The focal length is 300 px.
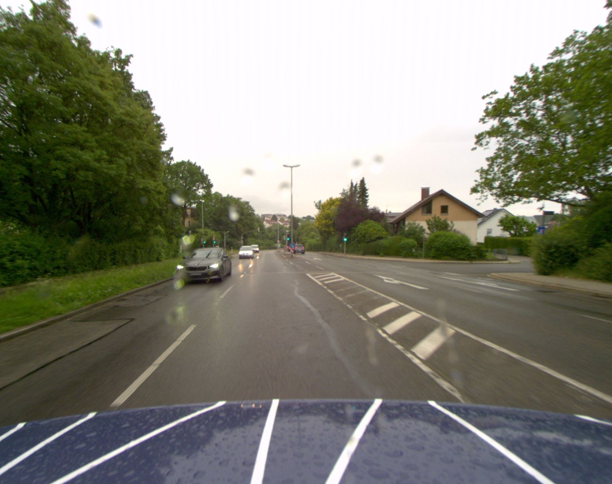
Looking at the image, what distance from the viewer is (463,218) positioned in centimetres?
4509

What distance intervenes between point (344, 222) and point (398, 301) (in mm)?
42131

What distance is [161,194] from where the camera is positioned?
16043mm

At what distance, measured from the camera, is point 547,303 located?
8.96 m

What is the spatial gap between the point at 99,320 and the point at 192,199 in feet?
221

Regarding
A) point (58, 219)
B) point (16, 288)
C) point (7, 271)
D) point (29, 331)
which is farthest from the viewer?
point (58, 219)

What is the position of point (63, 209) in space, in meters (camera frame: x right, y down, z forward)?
(-12.20, -1.65, 14.11)

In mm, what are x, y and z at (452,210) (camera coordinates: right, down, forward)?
(20392, -4449, 45344)

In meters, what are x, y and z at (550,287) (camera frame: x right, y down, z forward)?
(8.54, 1.64, 11.68)

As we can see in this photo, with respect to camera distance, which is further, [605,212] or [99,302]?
[605,212]

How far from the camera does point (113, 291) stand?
8.98 meters

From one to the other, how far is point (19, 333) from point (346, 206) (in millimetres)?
45287

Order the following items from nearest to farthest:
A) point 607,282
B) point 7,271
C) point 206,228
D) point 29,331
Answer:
point 29,331, point 7,271, point 607,282, point 206,228

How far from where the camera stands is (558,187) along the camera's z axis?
2036 centimetres

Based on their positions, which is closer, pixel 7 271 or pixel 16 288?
pixel 7 271

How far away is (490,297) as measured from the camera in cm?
956

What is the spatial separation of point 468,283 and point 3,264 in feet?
54.8

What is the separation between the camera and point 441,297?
30.2ft

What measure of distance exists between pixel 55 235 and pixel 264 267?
12093mm

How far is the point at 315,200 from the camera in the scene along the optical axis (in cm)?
6137

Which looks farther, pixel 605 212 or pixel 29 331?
pixel 605 212

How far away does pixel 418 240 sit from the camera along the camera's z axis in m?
35.9

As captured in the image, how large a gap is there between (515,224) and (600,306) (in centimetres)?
5463
